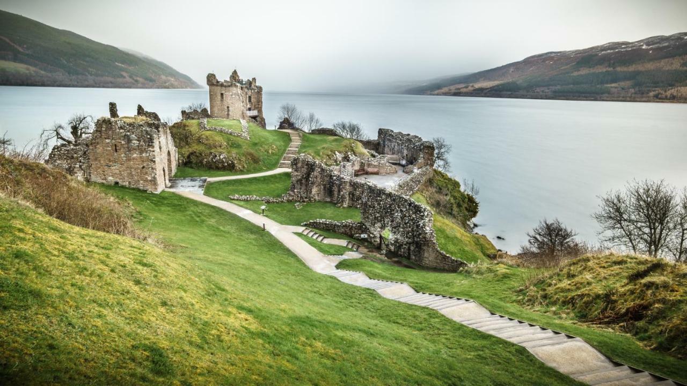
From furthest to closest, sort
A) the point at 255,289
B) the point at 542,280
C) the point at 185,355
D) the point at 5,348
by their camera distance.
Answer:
the point at 542,280, the point at 255,289, the point at 185,355, the point at 5,348

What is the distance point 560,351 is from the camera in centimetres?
938

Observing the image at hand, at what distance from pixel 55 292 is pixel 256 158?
123 feet

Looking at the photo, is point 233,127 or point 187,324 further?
point 233,127

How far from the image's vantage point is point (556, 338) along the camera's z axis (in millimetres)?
10172

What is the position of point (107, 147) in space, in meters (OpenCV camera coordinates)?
(-17.85, -3.47, 27.00)

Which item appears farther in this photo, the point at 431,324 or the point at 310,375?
the point at 431,324

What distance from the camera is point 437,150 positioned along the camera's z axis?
2977 inches

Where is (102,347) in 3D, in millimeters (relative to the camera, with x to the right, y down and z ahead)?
(-3449, 2214, 5102)

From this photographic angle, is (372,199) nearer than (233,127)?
Yes

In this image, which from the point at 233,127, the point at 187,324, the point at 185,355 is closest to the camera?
the point at 185,355

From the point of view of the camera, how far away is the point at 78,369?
14.8 feet

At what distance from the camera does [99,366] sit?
4.76 metres

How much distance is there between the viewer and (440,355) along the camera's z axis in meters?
9.61

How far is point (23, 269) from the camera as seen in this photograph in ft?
19.2

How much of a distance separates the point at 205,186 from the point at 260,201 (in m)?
5.38

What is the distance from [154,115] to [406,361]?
55.4 m

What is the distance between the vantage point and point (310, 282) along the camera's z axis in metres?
15.6

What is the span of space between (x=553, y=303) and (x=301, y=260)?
12.4 metres

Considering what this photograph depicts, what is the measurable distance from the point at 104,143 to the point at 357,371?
90.4ft

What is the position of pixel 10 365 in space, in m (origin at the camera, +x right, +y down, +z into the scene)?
(-3.80, 1.97, 4.07)

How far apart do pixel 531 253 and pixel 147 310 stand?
3191 cm

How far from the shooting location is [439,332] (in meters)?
11.2
